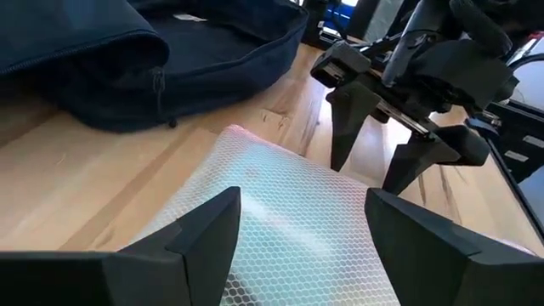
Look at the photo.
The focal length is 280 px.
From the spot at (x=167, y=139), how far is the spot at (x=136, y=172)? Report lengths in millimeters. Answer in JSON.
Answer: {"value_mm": 54}
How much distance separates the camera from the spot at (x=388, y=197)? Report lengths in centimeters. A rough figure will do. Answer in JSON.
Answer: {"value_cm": 10}
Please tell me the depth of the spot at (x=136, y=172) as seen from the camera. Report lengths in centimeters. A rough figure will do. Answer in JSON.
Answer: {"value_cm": 25}
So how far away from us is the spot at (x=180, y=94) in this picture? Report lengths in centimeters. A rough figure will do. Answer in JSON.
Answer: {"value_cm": 28}
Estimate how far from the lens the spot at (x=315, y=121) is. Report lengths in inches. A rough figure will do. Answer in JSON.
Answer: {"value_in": 15}
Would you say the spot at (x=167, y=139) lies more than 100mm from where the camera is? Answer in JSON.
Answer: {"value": true}
